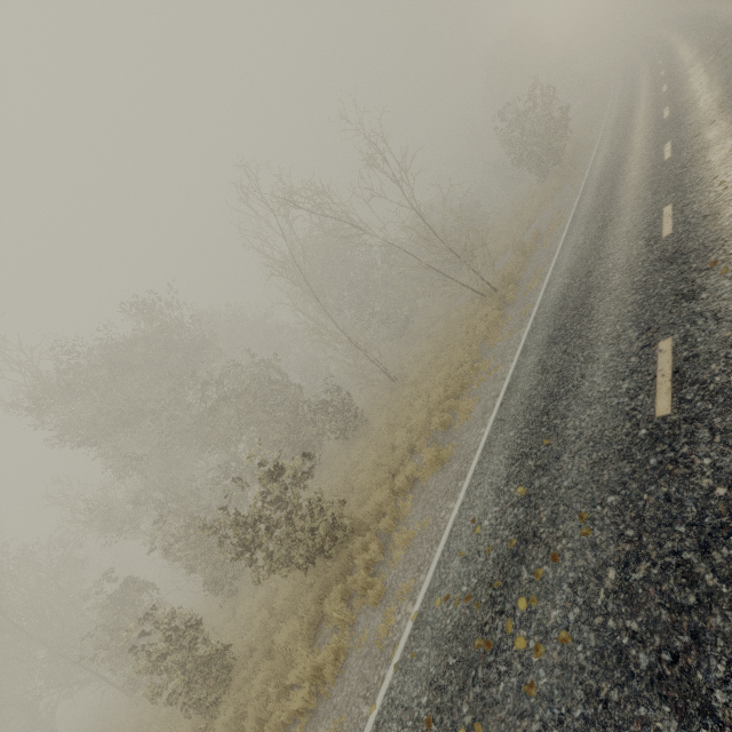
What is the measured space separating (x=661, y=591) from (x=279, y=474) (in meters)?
7.99

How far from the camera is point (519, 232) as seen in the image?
2238 centimetres

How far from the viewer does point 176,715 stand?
10.6 m

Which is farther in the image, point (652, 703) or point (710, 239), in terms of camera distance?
point (710, 239)

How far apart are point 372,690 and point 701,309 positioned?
7357 mm

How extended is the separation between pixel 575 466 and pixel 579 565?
1432 millimetres

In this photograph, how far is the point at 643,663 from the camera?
2.94 metres

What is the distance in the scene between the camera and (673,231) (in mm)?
7258

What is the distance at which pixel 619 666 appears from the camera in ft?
10.0

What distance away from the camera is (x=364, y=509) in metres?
10.1

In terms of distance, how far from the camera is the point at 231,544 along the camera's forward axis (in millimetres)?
8797

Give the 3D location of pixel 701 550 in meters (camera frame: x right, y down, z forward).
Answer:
(2.89, 1.59, 3.15)

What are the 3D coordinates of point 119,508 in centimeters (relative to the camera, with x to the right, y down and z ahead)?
(-1204, 695, 1788)

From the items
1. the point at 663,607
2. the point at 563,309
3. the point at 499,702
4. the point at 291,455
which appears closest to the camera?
the point at 663,607

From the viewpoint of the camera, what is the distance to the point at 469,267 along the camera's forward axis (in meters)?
14.8

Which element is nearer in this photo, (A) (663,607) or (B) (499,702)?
(A) (663,607)

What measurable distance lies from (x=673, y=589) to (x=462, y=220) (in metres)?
13.2

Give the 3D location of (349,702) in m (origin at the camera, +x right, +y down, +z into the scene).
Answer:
(-0.26, 5.33, 5.79)

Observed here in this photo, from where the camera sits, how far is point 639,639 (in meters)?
3.06

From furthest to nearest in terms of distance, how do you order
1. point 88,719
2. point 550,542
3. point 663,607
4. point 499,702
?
point 88,719 → point 550,542 → point 499,702 → point 663,607

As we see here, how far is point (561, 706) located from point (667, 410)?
11.0 ft

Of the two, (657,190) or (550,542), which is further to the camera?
(657,190)

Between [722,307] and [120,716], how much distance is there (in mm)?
26739
